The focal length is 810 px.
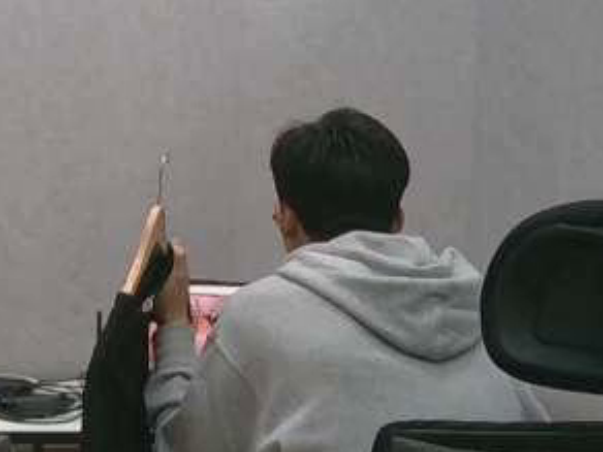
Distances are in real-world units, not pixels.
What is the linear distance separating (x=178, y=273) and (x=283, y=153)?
238 mm

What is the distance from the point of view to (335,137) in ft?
3.745

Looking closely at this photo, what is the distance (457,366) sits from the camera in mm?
1008

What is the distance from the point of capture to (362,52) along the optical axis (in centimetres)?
211.7

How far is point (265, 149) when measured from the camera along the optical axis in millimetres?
2012

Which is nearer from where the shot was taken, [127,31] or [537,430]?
[537,430]

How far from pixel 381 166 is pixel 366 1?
1.101 m

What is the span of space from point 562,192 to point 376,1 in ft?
2.248

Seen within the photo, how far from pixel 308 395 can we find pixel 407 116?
4.341ft

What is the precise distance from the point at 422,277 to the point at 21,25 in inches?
50.01

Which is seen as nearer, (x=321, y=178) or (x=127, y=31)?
(x=321, y=178)

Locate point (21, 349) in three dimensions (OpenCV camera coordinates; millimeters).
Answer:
(-663, 294, 1839)

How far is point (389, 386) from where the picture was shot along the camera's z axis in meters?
0.955

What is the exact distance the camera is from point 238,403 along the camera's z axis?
981mm

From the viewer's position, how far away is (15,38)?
6.044 ft

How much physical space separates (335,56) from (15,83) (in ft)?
2.607

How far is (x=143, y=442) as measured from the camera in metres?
1.027

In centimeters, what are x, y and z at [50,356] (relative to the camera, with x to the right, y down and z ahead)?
(-59.8, 31.1, 186.0)

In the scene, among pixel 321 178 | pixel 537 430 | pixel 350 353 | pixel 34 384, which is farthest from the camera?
pixel 34 384

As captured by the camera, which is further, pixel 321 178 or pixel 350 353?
pixel 321 178

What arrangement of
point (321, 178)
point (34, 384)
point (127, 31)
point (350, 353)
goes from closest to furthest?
point (350, 353) → point (321, 178) → point (34, 384) → point (127, 31)

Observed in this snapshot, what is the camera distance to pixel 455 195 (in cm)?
219.7

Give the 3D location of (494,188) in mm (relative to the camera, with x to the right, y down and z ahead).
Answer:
(464, -89, 2102)
